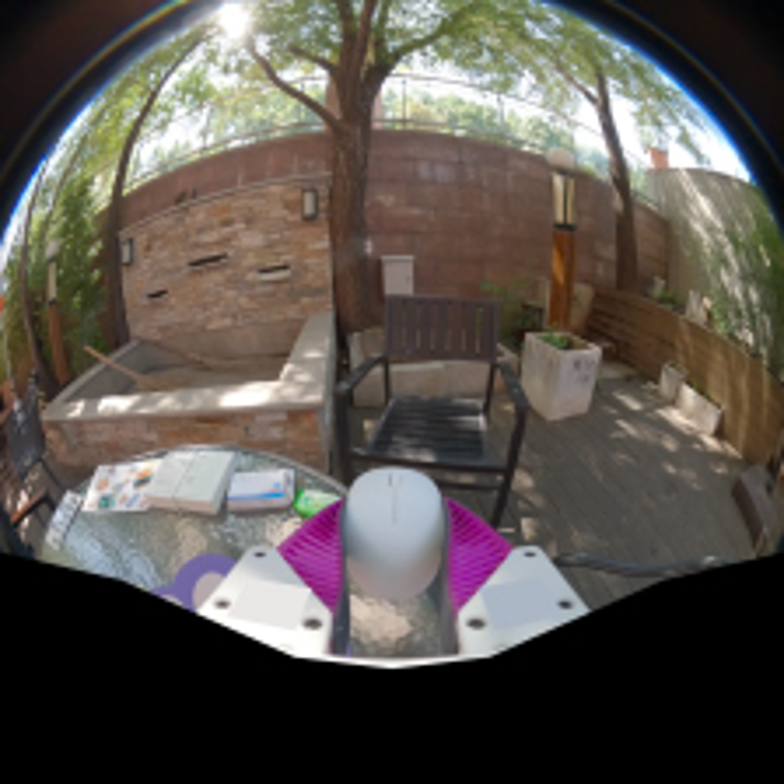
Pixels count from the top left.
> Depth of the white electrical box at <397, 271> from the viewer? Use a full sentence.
The image puts the white electrical box at <397, 271> at a depth of 113.3 inches.
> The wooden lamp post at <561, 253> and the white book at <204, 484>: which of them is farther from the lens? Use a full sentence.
Between the white book at <204, 484> and the wooden lamp post at <561, 253>, the one that lies farther from the camera is the wooden lamp post.
